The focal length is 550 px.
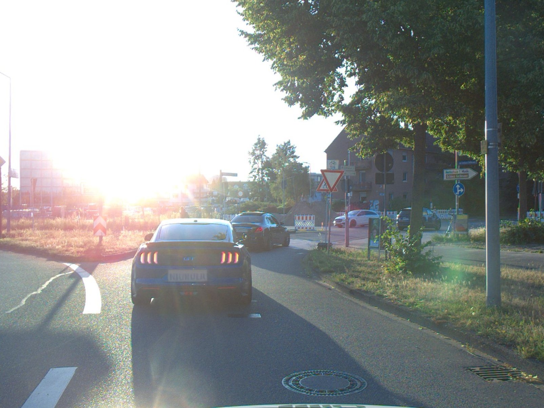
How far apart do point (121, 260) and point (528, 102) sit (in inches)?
488

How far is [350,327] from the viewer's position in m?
7.44

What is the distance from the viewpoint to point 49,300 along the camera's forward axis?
9629mm

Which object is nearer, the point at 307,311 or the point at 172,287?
the point at 172,287

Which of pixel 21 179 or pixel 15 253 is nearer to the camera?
pixel 15 253

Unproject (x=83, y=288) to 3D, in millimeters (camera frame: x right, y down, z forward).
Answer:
(-3721, 1582, 11001)

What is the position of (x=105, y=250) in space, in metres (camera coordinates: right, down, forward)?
(-5.70, 1.50, 19.03)

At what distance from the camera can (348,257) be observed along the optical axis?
1672 centimetres

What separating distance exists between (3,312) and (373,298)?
5799 mm

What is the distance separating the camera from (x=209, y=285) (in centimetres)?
798

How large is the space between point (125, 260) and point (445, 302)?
11.6 m

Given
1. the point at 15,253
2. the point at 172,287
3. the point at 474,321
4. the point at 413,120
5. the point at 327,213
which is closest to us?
the point at 474,321

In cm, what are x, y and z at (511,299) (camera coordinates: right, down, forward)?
(384, 146, 865)

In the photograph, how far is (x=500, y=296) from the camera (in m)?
7.89

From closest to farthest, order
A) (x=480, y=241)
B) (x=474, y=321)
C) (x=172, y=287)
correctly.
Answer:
(x=474, y=321) < (x=172, y=287) < (x=480, y=241)

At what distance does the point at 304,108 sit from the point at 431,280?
19.2 feet

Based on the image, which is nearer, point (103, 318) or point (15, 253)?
point (103, 318)

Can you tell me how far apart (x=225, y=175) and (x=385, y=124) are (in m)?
16.1

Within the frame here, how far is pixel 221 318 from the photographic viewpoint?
7986 millimetres

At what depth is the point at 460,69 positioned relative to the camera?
387 inches

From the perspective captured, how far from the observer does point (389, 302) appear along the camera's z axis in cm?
865

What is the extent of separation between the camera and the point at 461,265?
1390 cm

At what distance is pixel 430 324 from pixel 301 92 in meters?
8.09
